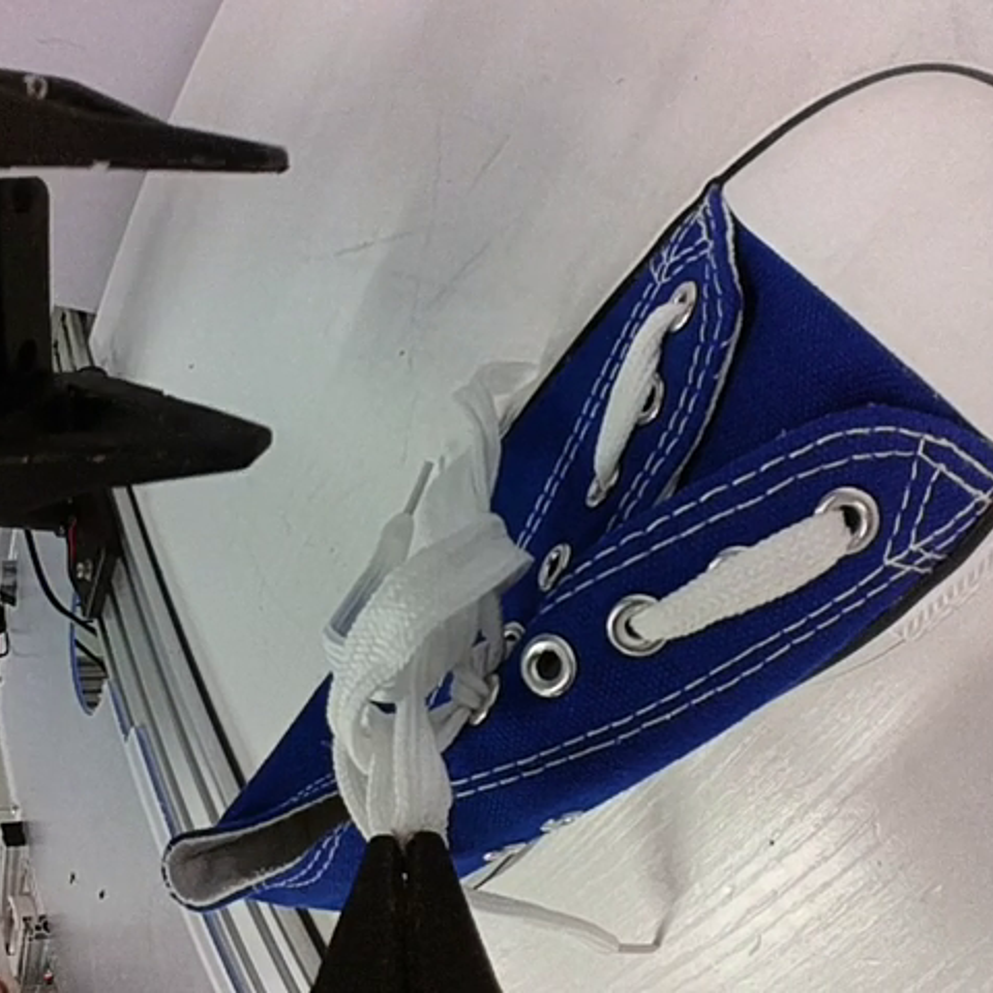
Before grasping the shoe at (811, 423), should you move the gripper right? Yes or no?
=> yes
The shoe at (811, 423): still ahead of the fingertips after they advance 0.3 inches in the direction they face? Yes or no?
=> yes
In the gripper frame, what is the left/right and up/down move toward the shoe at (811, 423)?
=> right: 2.0 inches, up: 2.3 inches
